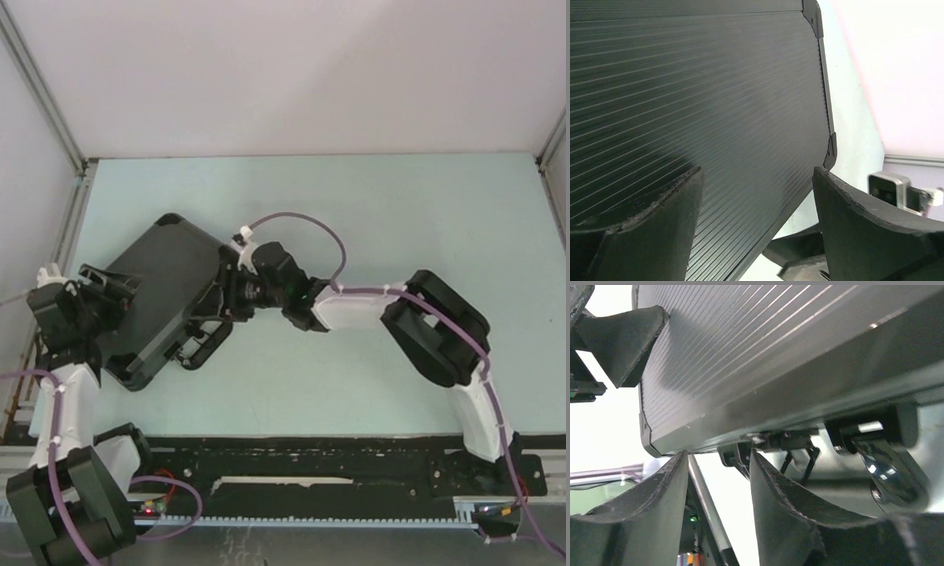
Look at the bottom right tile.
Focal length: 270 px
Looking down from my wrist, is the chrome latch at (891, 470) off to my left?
No
